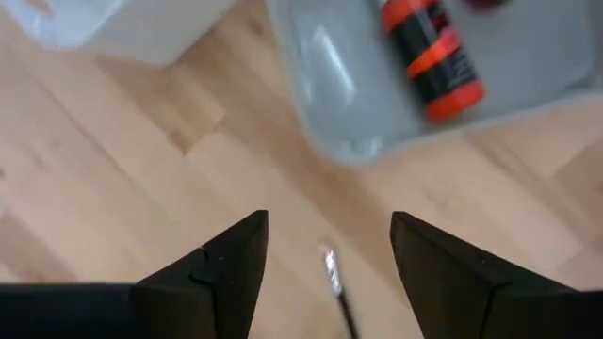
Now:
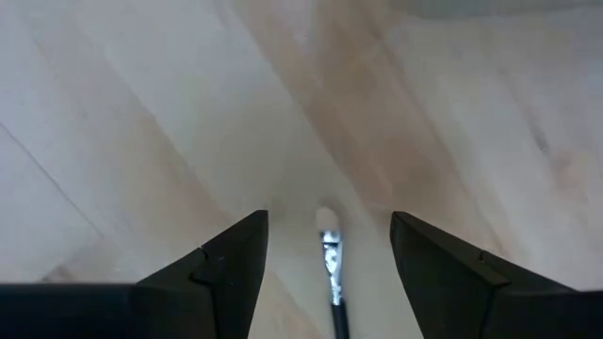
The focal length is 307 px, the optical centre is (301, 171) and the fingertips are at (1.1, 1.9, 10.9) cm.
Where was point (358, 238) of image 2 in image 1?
[345, 258]
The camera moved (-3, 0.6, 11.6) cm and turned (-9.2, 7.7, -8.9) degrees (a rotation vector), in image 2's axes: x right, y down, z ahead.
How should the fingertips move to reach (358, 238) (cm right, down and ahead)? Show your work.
Same point in image 1: (345, 258)
Lens distortion: small
Without the rotation = (345, 258) rotated by (9.2, -7.7, 8.9) degrees = (293, 209)
Disparity in x = 293 - 358 = -65 px
Pixels from centre = 293 - 301 = -8 px
Depth = (focal length * move right - pixels from centre * move ahead) / disparity = (307 * (-3) - (-8) * 11.6) / (-65) = (-921 - (-92.8)) / (-65) = -828.2 / (-65) = 12.7 cm
Right of the camera = (x - centre x) * depth / focal length = (358 - 301) * 12.7 / 307 = 2.4 cm
Down from the camera = (y - centre y) * depth / focal length = (238 - 171) * 12.7 / 307 = 2.8 cm
From the fingertips = (right, down, depth) - fingertips = (2.4, 2.8, 12.7) - (1.1, 1.9, 10.9) = (1.3, 0.9, 1.8) cm
Between the fingers? maybe
